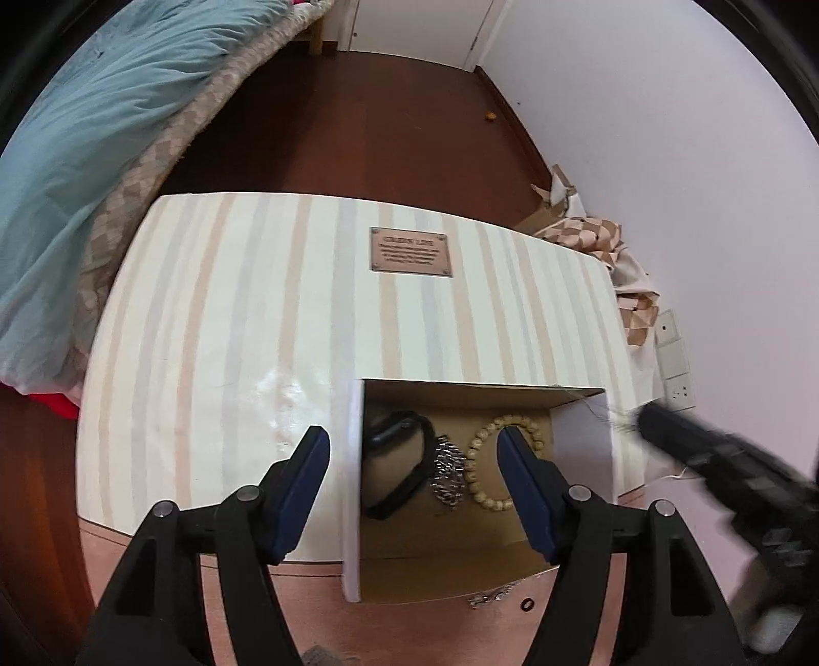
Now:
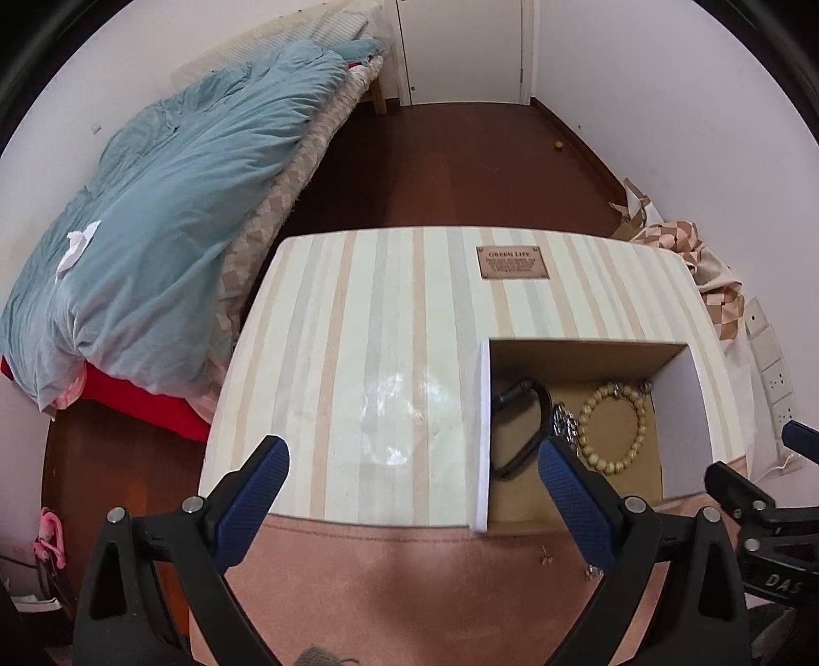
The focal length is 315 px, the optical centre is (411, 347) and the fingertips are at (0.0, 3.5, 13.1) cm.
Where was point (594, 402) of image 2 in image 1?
[486, 434]
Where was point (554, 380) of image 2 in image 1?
[442, 407]
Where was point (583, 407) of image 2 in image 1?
[472, 440]
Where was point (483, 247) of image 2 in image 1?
[379, 228]
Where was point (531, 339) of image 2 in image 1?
[414, 379]
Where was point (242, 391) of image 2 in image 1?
[101, 392]
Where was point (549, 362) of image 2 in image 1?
[436, 394]
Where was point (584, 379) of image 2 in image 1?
[477, 407]
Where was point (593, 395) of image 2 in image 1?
[486, 427]
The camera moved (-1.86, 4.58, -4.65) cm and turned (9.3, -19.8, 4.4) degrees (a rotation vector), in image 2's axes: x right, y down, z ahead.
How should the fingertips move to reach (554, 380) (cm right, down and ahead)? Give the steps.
Match in image 1: (442, 407)
Lens distortion: small
With the camera's turn undone = (442, 407) rotated by (-9.3, 19.8, -4.4) degrees = (573, 465)
Parallax in y = 465 - 380 = 85 px
Pixels from centre = 465 - 347 = 118 px
Depth = (focal length × move down - pixels from centre × move ahead) / parallax = (315 × 4.58 - 118 × (-4.65)) / 85 = (1442.7 - (-548.7)) / 85 = 1991.4 / 85 = 23.4 cm
Right of the camera ≈ 11.5 cm
Down from the camera ≈ 2.7 cm
From the fingertips = (right, down, depth) - fingertips = (11.5, 2.7, 23.4) - (0.0, 3.5, 13.1) = (11.5, -0.8, 10.3) cm
Between the fingers? no
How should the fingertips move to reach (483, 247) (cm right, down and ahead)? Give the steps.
Match in image 1: (379, 228)
Lens distortion: small
With the camera's turn undone = (379, 228) rotated by (-9.3, 19.8, -4.4) degrees = (482, 281)
Parallax in y = 281 - 247 = 34 px
Pixels from centre = 281 - 347 = -66 px
Depth = (focal length × move down - pixels from centre × move ahead) / parallax = (315 × 4.58 - (-66) × (-4.65)) / 34 = (1442.7 - 306.9) / 34 = 1135.8 / 34 = 33.4 cm
Right of the camera ≈ 8.0 cm
Down from the camera ≈ -11.3 cm
From the fingertips = (right, down, depth) - fingertips = (8.0, -11.3, 33.4) - (0.0, 3.5, 13.1) = (8.0, -14.8, 20.3) cm
Between the fingers? no
